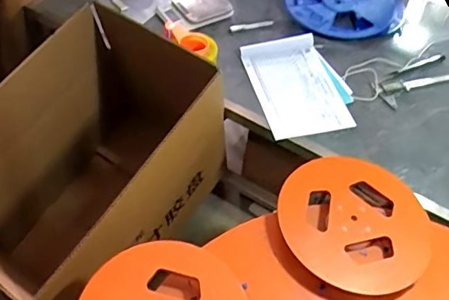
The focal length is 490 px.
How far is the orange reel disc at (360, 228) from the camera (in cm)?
90.5
